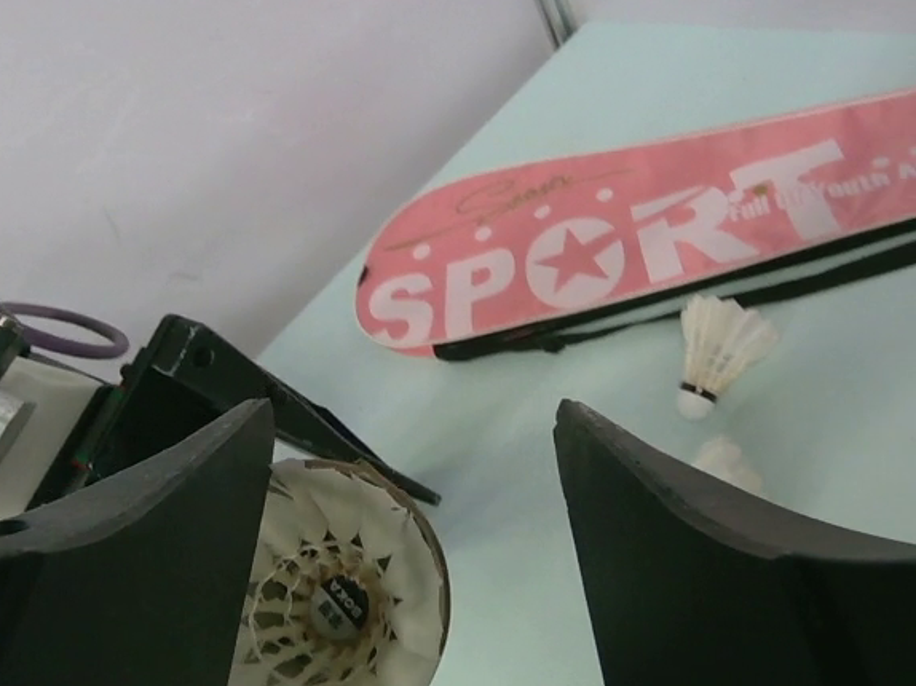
What's the straight-line gap from fingertip to the white feather shuttlecock seen at <334, 597> (metres)? Return JSON.
Answer:
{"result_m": 0.047}
